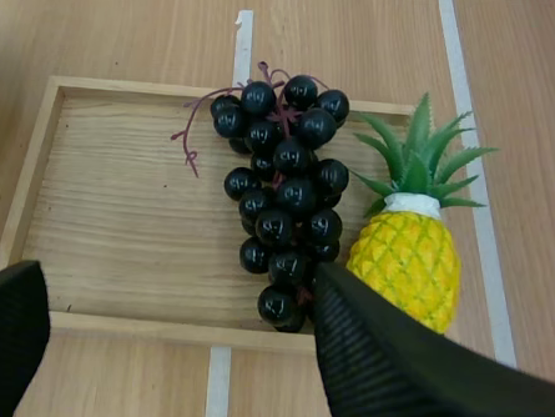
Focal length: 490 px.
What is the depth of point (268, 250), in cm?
26.0
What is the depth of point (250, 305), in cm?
28.1
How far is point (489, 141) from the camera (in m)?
0.341
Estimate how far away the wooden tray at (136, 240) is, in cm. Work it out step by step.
True size: about 15.9 cm
Edge pixels: (151, 337), (174, 86)
Size in the image = sqrt((174 - 151)^2 + (337 - 86)^2) = 252 px
Depth = focal length * true size / size in the image = 490 * 15.9 / 252 = 30.9 cm
